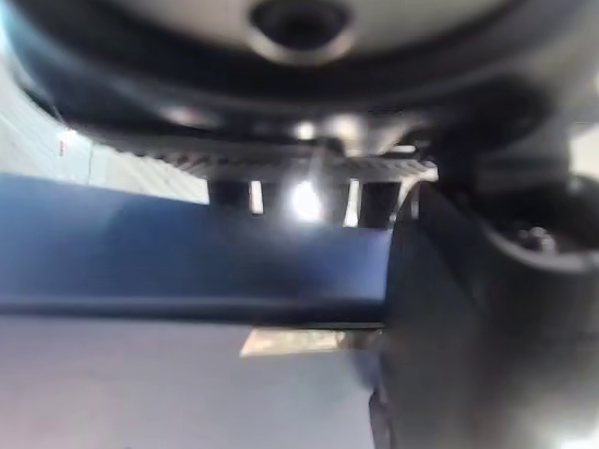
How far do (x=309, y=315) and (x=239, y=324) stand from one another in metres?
0.015

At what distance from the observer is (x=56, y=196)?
0.072 metres

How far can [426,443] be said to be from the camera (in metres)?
0.057

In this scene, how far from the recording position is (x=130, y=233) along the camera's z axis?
7.2cm

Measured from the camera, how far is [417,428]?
0.195 feet

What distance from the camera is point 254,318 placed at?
0.216 ft

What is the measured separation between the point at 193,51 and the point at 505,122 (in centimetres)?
4.8

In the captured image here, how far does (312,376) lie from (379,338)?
0.019m

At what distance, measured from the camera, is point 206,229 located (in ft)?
0.257

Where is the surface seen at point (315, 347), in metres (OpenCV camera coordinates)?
(0.004, 0.028, 0.072)

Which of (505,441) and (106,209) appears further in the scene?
(106,209)

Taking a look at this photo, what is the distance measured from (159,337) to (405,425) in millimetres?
53

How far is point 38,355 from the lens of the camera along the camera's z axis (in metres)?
0.061

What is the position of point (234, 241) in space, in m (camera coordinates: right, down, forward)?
(-0.015, 0.004, 0.077)

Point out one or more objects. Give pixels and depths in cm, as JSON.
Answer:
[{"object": "folder", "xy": [168, 261], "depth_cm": 6.9}]

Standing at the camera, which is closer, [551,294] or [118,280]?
[551,294]

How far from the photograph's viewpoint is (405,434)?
63 mm
